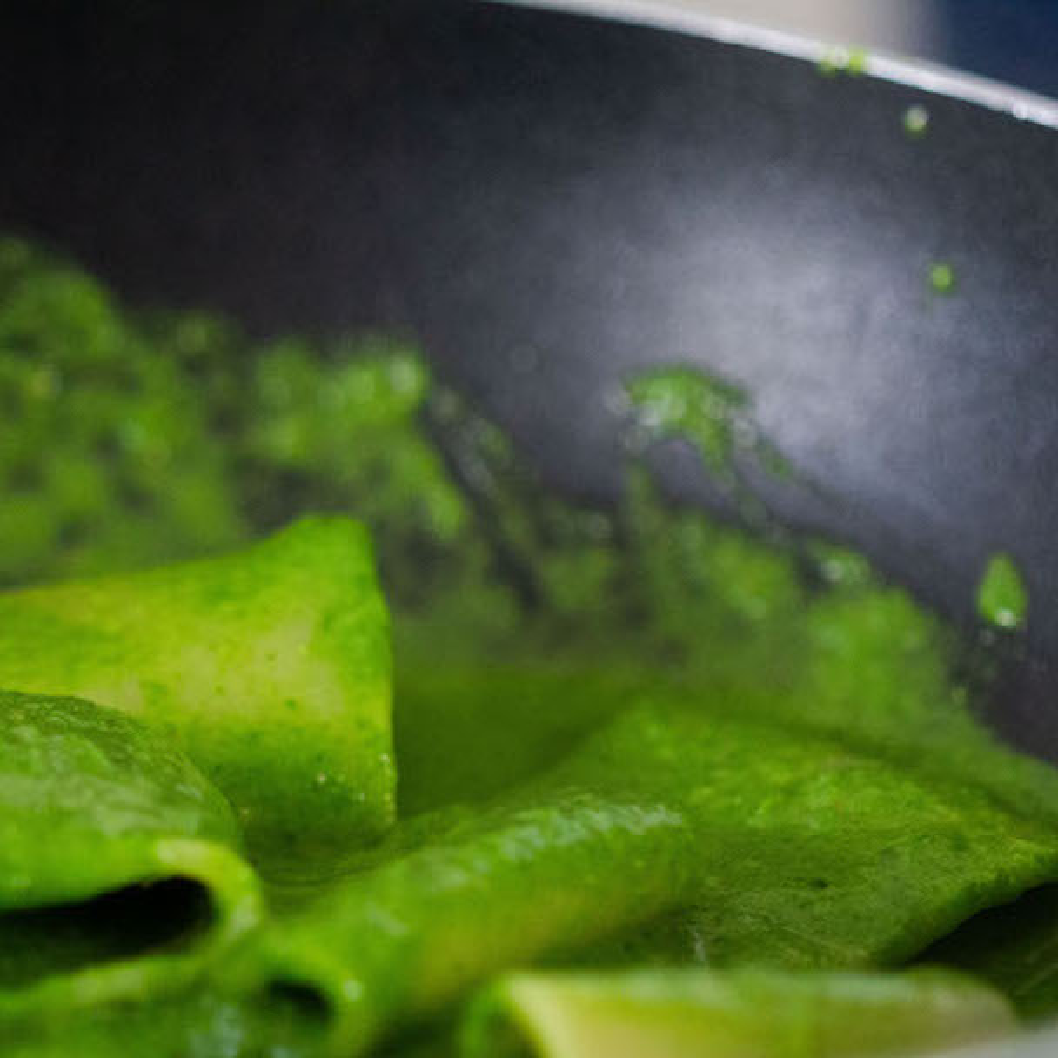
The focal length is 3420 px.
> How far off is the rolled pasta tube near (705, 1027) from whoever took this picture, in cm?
23.2cm
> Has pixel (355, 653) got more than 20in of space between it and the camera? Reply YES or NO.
NO
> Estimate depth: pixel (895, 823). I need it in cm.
30.1cm
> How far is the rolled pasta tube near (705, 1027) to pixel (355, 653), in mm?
88mm
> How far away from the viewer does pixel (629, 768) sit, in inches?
12.6in
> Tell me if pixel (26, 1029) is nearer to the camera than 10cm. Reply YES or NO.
NO
